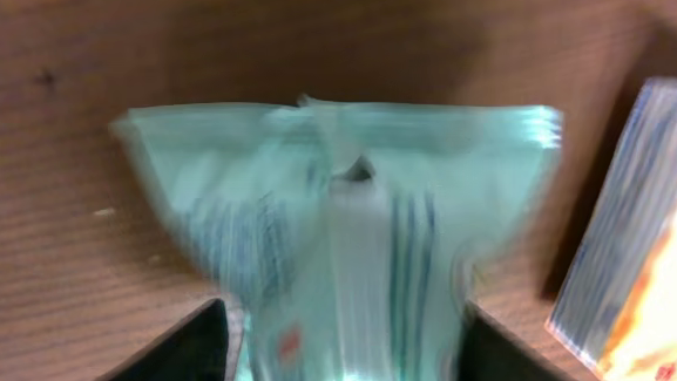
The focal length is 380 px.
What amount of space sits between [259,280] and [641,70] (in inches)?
4.44

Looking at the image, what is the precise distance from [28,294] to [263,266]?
7.2cm

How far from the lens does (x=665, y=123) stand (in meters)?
0.089

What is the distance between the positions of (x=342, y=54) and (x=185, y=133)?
43 mm

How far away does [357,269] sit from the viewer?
8.1 cm

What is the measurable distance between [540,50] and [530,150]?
0.085 ft

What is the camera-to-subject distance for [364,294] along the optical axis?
8.0 centimetres

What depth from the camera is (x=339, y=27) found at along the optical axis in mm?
92

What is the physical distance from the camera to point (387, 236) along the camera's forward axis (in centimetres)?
8.3

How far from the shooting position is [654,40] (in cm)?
9.9

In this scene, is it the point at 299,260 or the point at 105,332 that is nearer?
the point at 299,260

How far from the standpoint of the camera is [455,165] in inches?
3.77

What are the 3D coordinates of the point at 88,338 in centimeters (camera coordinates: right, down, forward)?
(-7.2, 4.3, 10.9)

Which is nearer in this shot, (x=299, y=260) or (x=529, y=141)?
(x=299, y=260)

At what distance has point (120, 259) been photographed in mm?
103

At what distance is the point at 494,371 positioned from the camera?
0.207 feet

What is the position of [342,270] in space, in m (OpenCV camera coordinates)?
(0.001, 0.017, 0.081)

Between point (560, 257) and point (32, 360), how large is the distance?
158 millimetres

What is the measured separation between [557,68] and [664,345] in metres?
0.071

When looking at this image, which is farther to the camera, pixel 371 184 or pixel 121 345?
pixel 121 345

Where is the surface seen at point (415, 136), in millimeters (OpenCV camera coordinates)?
(19, -14, 95)
